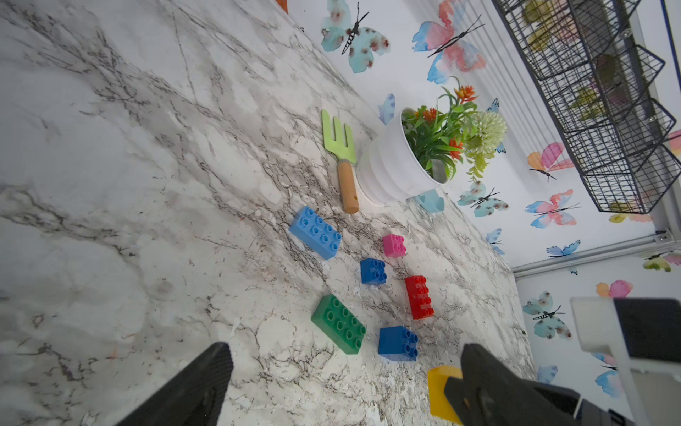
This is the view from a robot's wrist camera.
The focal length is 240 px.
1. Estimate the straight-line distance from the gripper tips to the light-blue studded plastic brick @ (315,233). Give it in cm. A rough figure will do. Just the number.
20
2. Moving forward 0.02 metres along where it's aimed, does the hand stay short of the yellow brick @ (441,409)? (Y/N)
Y
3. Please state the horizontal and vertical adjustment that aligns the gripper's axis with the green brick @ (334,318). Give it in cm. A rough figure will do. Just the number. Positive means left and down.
[1, 13]
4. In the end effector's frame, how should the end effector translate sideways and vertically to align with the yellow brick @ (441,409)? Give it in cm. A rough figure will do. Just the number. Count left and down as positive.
[-8, 13]
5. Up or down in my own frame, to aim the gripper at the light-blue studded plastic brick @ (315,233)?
down
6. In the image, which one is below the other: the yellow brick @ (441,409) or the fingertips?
the yellow brick @ (441,409)
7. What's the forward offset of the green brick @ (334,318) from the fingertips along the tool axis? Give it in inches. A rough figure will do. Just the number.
5
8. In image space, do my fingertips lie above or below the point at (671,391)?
above
